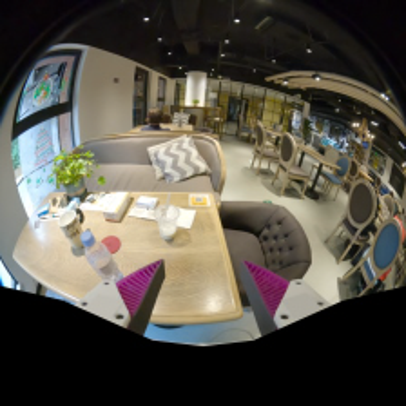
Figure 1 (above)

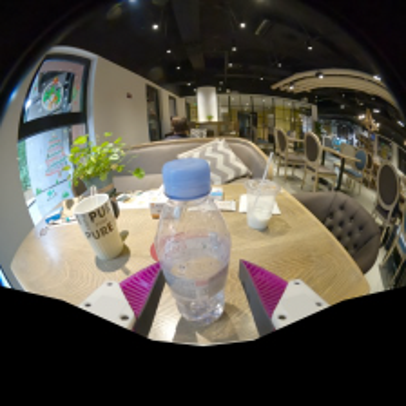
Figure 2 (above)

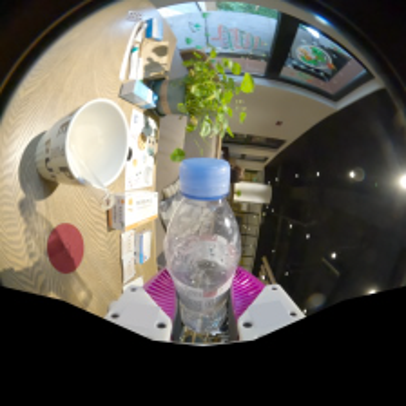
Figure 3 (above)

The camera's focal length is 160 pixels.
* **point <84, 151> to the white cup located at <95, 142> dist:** 1.9 cm
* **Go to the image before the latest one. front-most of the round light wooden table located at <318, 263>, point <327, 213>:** the round light wooden table located at <318, 263>
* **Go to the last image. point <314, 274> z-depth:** 233.3 cm
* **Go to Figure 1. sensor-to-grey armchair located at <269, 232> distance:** 88.6 cm
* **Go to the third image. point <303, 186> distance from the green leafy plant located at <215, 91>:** 372.9 cm
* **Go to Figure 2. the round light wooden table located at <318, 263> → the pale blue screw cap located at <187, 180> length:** 32.7 cm
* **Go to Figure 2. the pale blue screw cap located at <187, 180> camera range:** 9.4 cm
